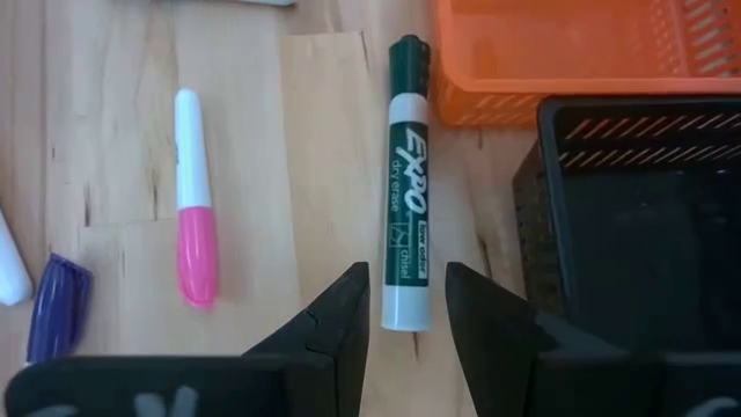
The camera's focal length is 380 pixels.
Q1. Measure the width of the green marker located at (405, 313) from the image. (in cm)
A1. 1.5cm

